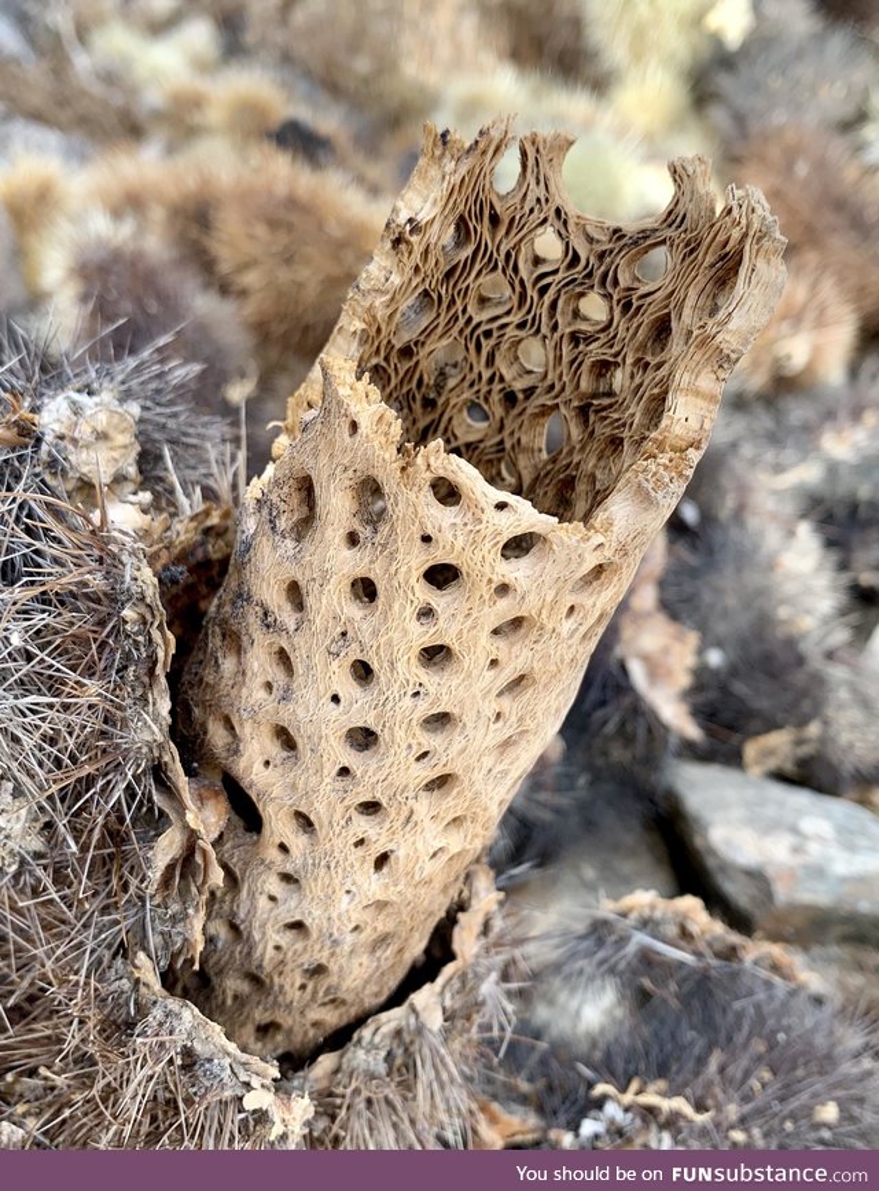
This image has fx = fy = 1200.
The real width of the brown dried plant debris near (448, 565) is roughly 7.3cm.
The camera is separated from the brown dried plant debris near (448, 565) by 23.4cm.
